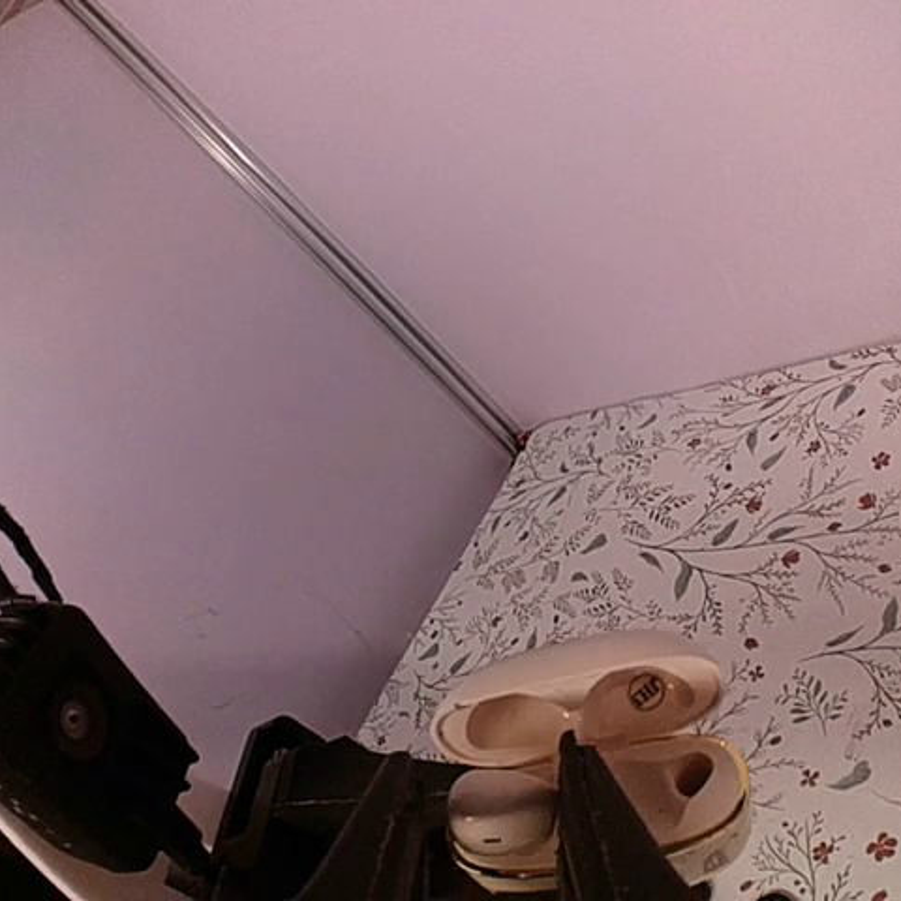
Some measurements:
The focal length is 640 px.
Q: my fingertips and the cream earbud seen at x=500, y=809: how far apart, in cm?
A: 0.8cm
